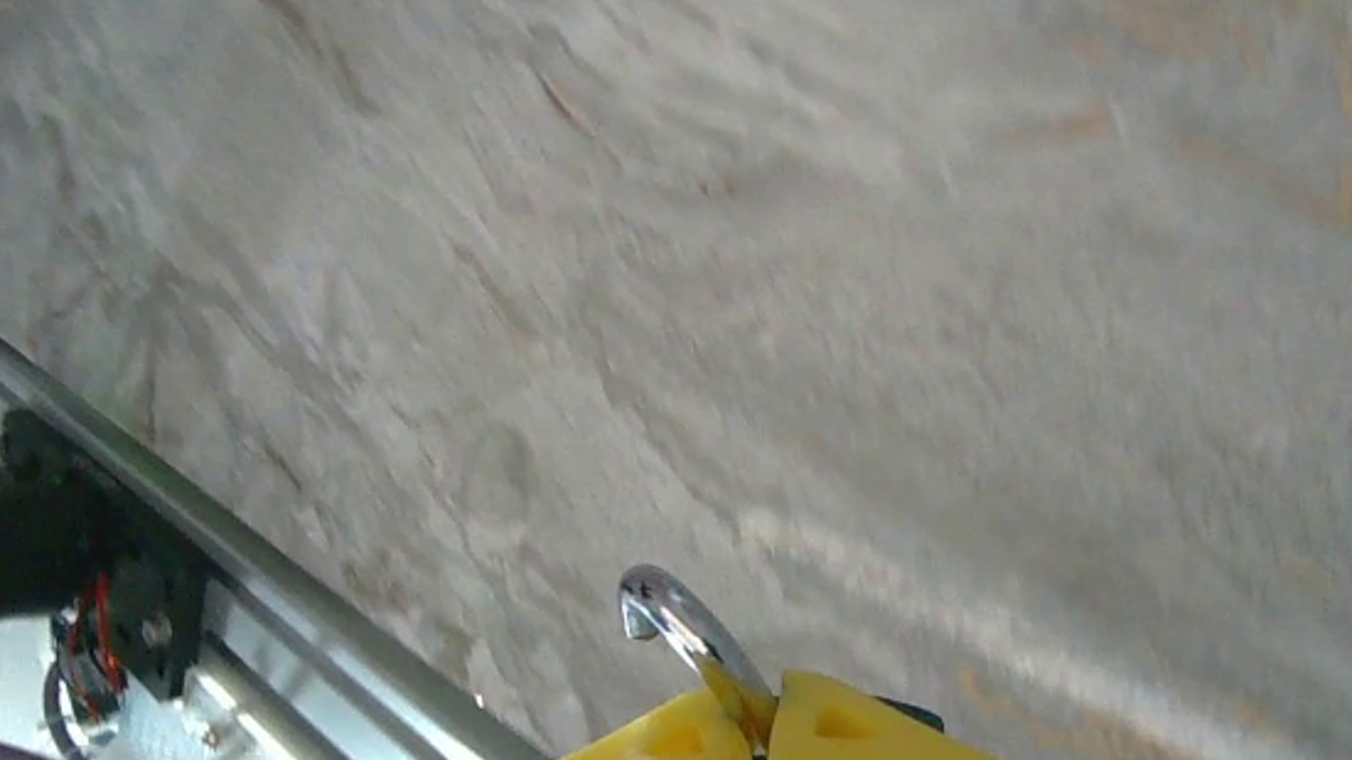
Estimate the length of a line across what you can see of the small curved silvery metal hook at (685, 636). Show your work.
True size ≈ 1.8 cm
Edge pixels: (622, 581), (773, 711)
Size in pixels = sqrt((773 - 622)^2 + (711 - 581)^2) = 199 px
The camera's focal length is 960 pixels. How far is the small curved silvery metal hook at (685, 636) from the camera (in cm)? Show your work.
Depth = focal length * true size / size in pixels = 960 * 1.8 / 199 = 8.7 cm
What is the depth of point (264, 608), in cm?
36.8
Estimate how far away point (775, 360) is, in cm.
22.6
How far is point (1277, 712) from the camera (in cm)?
16.8
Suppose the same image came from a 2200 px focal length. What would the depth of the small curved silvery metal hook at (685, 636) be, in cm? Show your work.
Depth = focal length * true size / size in pixels = 2200 * 1.8 / 199 = 19.9 cm
